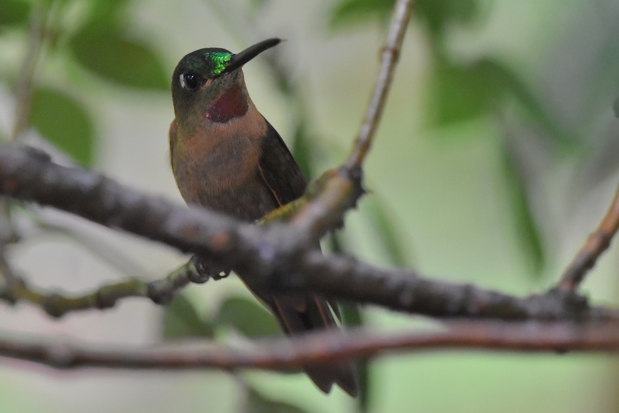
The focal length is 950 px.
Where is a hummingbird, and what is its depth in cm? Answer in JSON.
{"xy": [244, 174], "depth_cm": 25.9}
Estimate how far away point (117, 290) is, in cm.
22.4
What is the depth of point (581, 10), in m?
0.345
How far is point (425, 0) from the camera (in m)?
0.274
